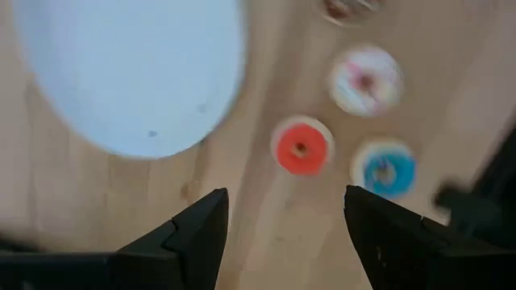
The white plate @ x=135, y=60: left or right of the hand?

Left, that's it.

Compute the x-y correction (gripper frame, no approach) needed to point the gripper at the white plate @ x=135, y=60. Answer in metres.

Shift 0.120 m left and 0.049 m up.

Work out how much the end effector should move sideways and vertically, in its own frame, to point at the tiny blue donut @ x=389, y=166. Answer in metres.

You'd move 0.093 m right and 0.029 m down.

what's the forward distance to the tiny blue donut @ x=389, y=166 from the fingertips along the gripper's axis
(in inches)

3.6 in more.

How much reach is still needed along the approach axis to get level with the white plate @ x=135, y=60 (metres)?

0.142 m ahead.

